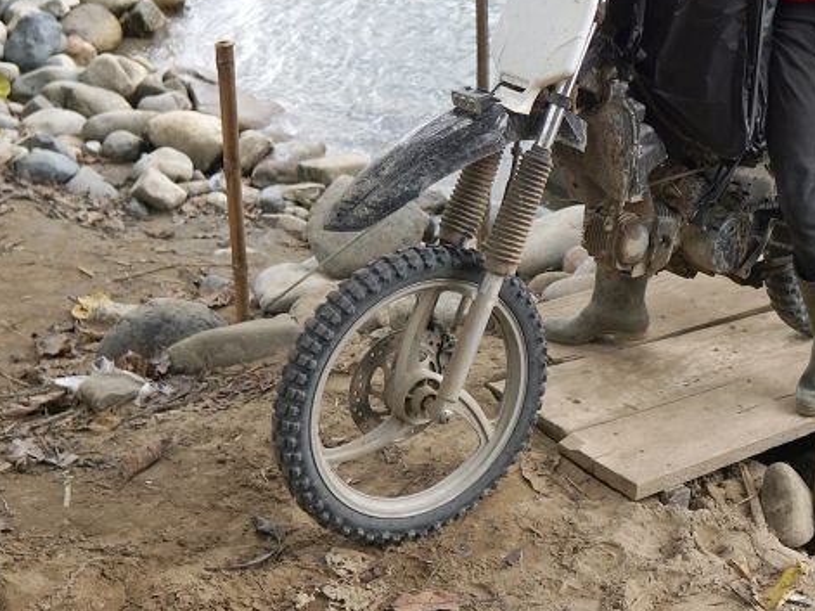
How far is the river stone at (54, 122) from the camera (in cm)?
818.0
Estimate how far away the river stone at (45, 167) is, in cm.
730.5
